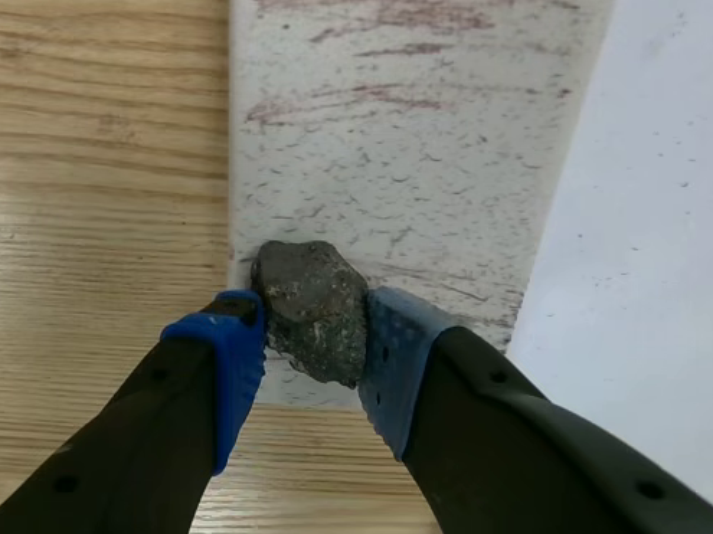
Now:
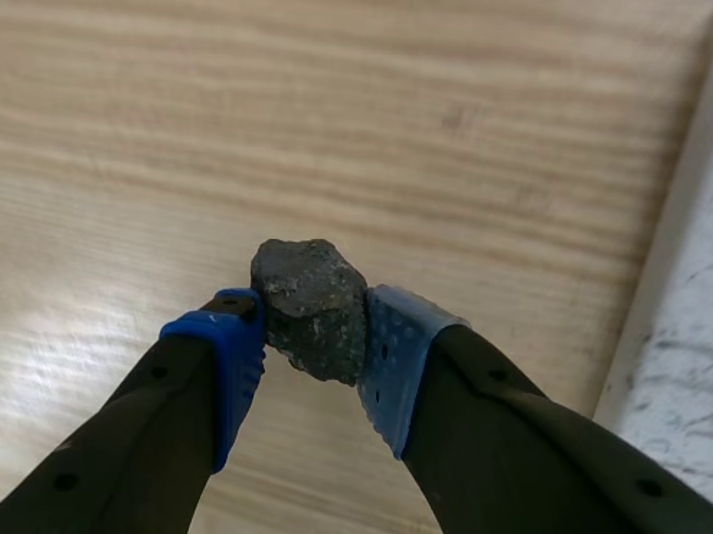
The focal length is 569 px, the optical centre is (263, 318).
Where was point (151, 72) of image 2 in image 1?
out of view
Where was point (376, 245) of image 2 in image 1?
out of view
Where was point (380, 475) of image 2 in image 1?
[70, 405]
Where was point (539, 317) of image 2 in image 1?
[156, 241]
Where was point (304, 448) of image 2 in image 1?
out of view
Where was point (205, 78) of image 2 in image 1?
out of view
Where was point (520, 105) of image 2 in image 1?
[72, 30]
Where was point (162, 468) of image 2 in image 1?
on the gripper
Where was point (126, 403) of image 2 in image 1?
on the gripper
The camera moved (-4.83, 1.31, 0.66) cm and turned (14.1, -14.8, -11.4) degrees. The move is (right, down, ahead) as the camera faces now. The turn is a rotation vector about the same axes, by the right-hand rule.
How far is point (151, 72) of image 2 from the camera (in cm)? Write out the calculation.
Same point in image 1: out of view, so can't triangulate
Depth ≈ 13.4 cm
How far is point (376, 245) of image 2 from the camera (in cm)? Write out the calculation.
Same point in image 1: out of view, so can't triangulate
Depth ≈ 12.6 cm
